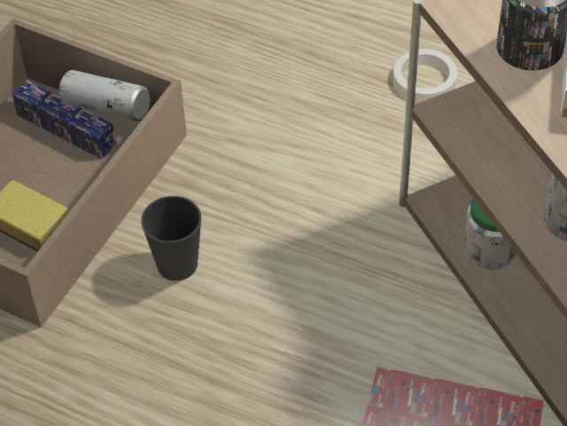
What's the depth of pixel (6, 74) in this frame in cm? 213 cm
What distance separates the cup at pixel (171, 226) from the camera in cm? 194 cm
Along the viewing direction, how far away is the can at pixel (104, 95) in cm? 202 cm
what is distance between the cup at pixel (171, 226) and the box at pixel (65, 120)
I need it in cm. 27 cm
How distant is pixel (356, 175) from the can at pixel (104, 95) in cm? 39 cm
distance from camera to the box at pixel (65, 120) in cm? 206 cm
